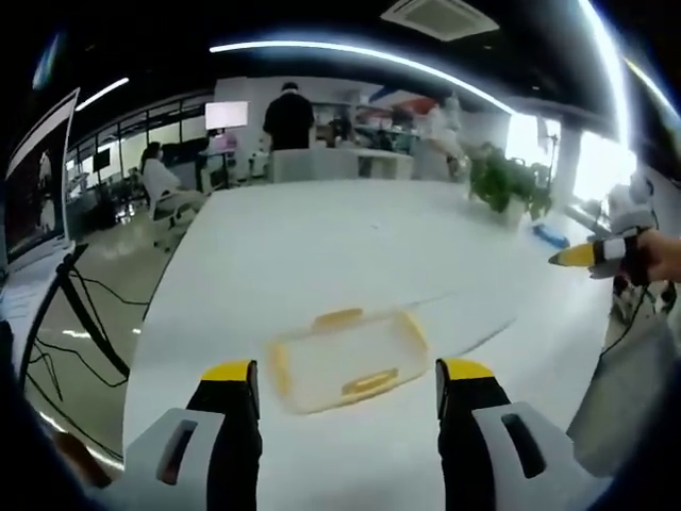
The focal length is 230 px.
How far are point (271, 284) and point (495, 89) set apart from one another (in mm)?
5332

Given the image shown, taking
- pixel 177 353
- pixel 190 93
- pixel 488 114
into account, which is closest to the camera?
pixel 177 353

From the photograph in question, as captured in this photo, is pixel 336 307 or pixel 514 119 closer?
pixel 336 307

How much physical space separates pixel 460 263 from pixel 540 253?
36.8 centimetres

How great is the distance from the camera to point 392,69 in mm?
3268

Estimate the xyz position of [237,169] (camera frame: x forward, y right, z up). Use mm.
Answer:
(3343, -1869, 1495)

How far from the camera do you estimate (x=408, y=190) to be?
99.4 cm

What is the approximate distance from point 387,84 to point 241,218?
4.894m

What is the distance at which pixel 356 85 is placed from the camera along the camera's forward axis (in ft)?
12.063

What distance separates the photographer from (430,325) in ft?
0.959

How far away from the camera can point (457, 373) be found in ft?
0.281

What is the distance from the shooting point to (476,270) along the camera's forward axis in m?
0.416

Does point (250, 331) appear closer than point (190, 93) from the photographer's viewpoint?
Yes

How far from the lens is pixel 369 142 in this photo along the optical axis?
4.314 m

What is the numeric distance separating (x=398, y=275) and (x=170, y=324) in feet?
1.287

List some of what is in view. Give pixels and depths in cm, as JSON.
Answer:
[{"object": "long white table", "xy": [351, 245], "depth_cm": 48.6}, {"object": "food container", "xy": [347, 359], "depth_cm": 24.4}]

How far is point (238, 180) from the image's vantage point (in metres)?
3.430

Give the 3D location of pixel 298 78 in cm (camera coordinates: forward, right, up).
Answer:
(319.3, -91.3, 336.0)
